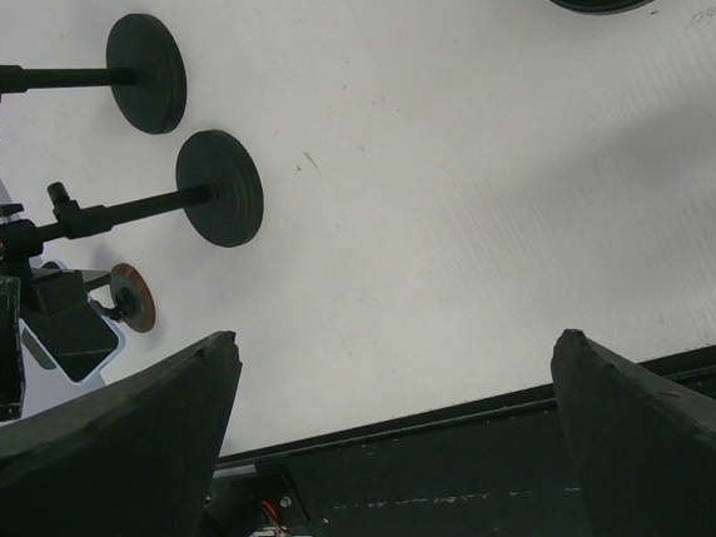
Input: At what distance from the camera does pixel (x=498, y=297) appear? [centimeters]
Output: 38.1 centimeters.
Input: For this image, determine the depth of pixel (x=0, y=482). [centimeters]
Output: 6.4 centimeters.
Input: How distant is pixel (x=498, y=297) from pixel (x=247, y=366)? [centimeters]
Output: 33.3 centimeters.
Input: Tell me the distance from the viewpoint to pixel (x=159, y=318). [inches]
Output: 27.8 inches.
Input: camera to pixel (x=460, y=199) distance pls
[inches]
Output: 14.8 inches.
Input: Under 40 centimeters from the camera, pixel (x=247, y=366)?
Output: Nope.
